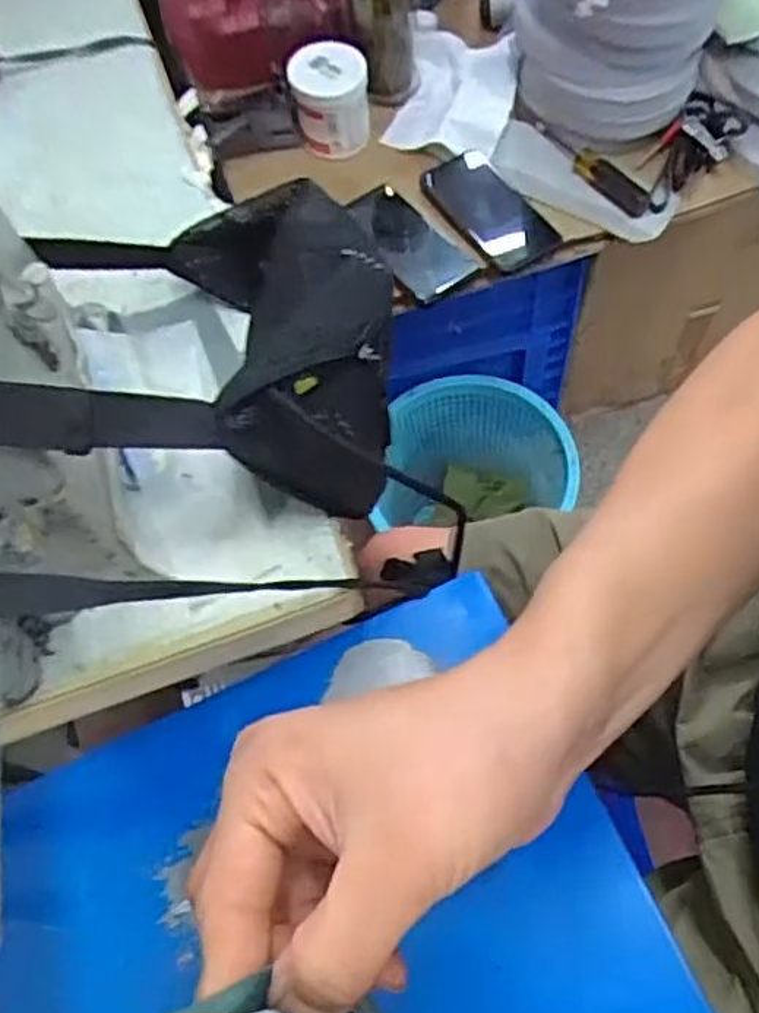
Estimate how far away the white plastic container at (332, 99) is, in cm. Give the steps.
Edges: (327, 40), (327, 158)
True size: about 12.8 cm
Size in pixels = 158 - 40 = 118 px
Focal length: about 830 px
Distance = focal length * true size / size in pixels = 830 * 12.8 / 118 = 90.0 cm
